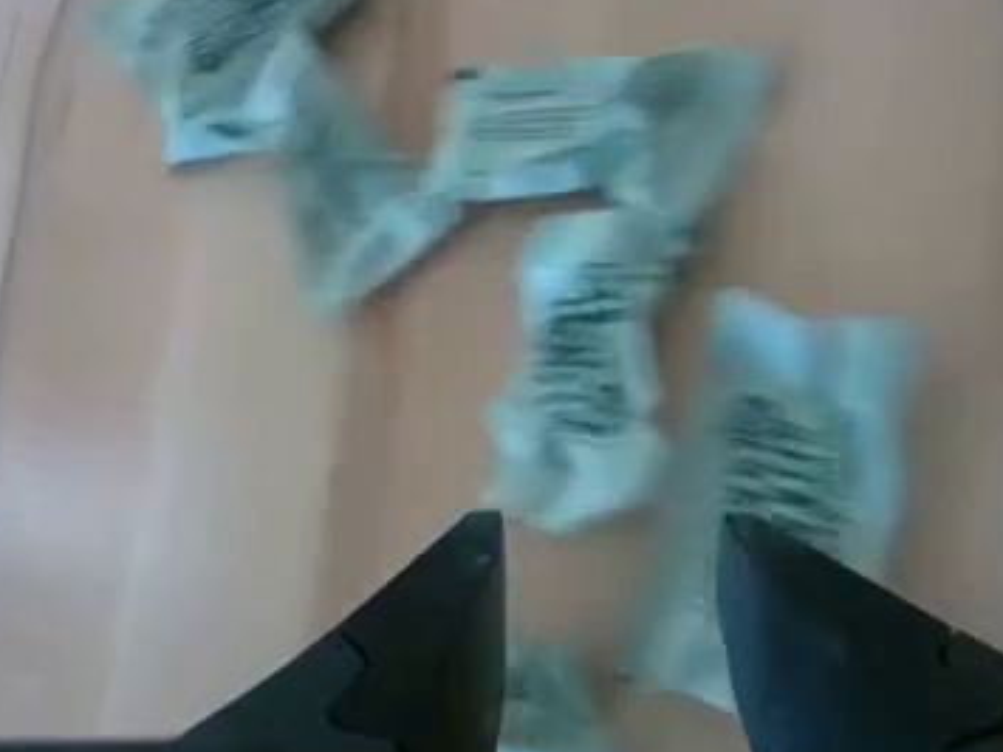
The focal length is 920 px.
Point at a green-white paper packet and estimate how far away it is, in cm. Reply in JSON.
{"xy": [789, 459], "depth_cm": 12.8}
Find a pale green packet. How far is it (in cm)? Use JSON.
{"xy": [558, 742], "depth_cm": 13.5}
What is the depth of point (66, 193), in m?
0.205
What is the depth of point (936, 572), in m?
0.123
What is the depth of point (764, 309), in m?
0.136
